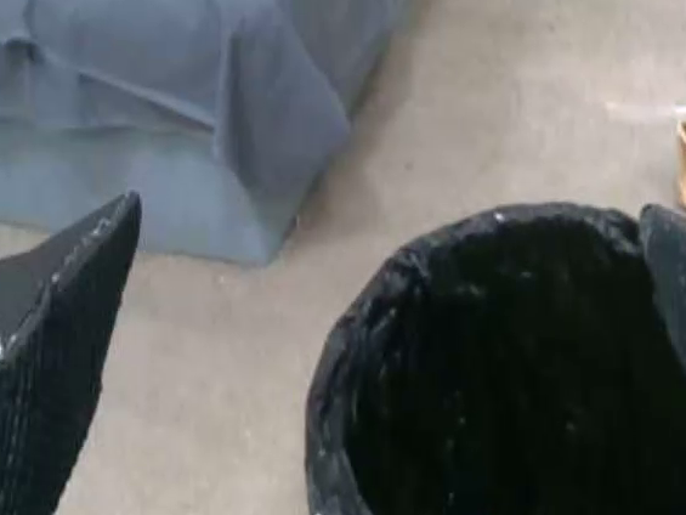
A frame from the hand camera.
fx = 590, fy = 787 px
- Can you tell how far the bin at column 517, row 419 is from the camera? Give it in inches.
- Seen from the camera, the bin at column 517, row 419 lies at a depth of 17.9 inches.
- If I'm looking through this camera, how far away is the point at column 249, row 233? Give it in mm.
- The distance from the camera to the point at column 249, row 233 is 782 millimeters.
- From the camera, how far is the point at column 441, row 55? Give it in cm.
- In this image, the depth of the point at column 441, row 55 is roughly 107.8 centimeters.
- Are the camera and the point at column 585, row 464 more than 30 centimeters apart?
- Yep
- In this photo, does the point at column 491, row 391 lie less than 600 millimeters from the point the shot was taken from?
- Yep
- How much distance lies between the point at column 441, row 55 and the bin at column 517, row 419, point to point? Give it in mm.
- The estimated distance from the bin at column 517, row 419 to the point at column 441, row 55 is 723 millimeters.
